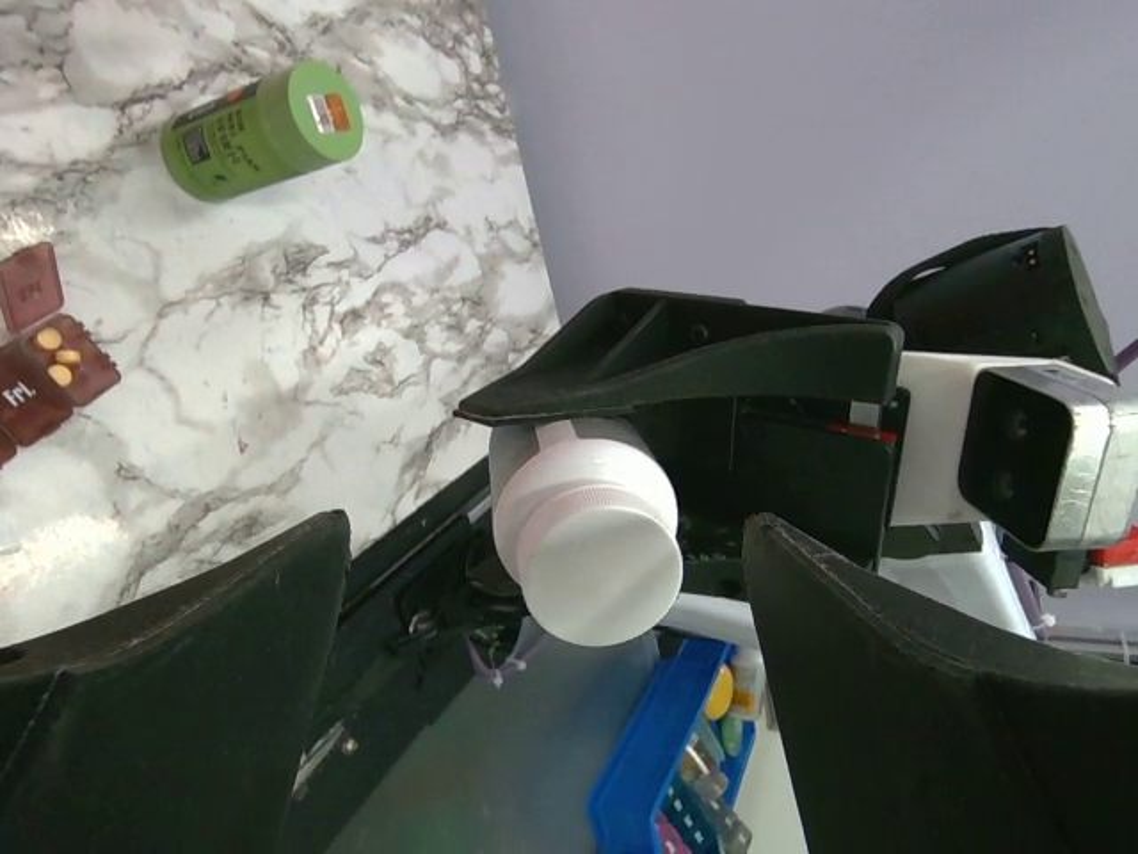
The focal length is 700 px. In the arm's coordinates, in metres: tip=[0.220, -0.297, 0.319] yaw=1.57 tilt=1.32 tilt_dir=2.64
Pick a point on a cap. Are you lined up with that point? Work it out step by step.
Cap: at (587, 534)
Going straight down, the gripper lands: left of the picture
Gap right in the picture ≈ 0.015 m
Gap up in the picture ≈ -0.002 m
Picture right, in the arm's axes = (cos(yaw), sin(yaw)) = (cos(1.57), sin(1.57)) = (0.001, 1.000)
Picture up, in the arm's axes = (-sin(yaw), cos(yaw)) = (-1.000, 0.001)
Move = gap right · picture right + gap up · picture up = 0.015 · (0.001, 1.000) + (-0.002) · (-1.000, 0.001) = (0.002, 0.015) m
Goal = tip + move = (0.220, -0.297) + (0.002, 0.015) = (0.222, -0.282) m
Distance to move = √(0.002² + 0.015²) = 0.015 m
Lined up (within 0.02 m)? 0.015 < 0.02, so yes
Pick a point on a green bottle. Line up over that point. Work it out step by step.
Green bottle: at (262, 130)
Going straight down, the gripper lands: left of the picture
Gap right in the picture ≈ 0.081 m
Gap up in the picture ≈ 0.197 m
Picture right, in the arm's axes = (cos(yaw), sin(yaw)) = (cos(1.57), sin(1.57)) = (0.001, 1.000)
Picture up, in the arm's axes = (-sin(yaw), cos(yaw)) = (-1.000, 0.001)
Move = gap right · picture right + gap up · picture up = 0.081 · (0.001, 1.000) + 0.197 · (-1.000, 0.001) = (-0.197, 0.081) m
Goal = tip + move = (0.220, -0.297) + (-0.197, 0.081) = (0.023, -0.216) m
Distance to move = √((-0.197)² + 0.081²) = 0.213 m
Already lined up (within 0.02 m)? 0.213 ≥ 0.02, so no
